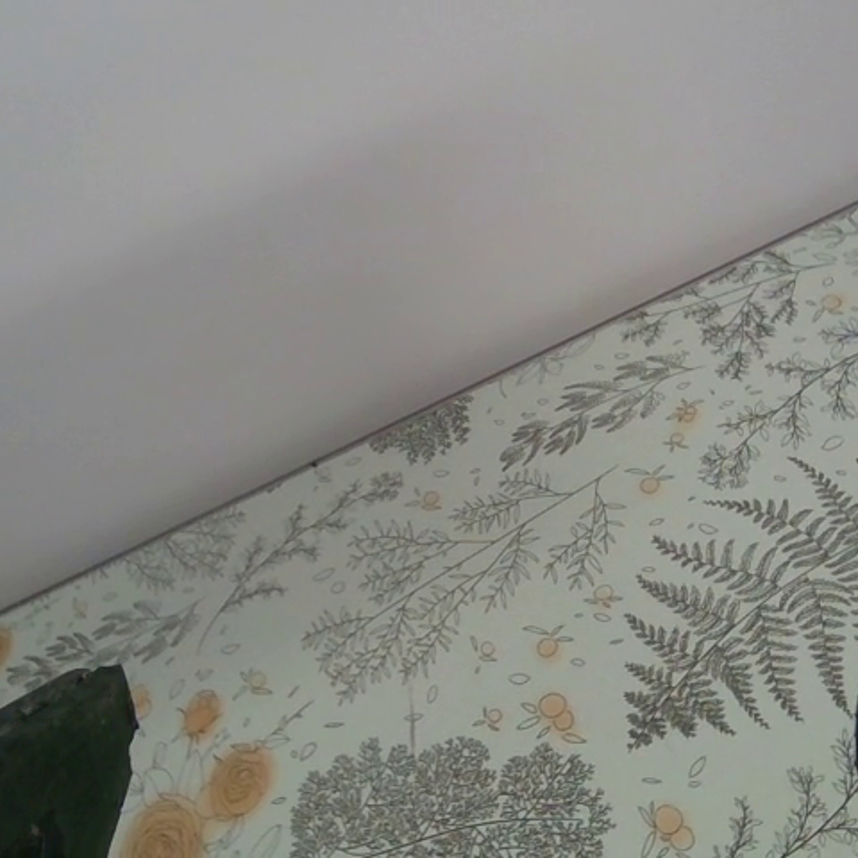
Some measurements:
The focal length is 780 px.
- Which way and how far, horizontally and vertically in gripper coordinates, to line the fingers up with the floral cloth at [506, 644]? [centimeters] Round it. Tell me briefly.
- Shift 1 centimeter right and 16 centimeters down.
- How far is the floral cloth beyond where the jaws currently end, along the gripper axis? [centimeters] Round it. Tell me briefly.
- 19 centimeters or so.
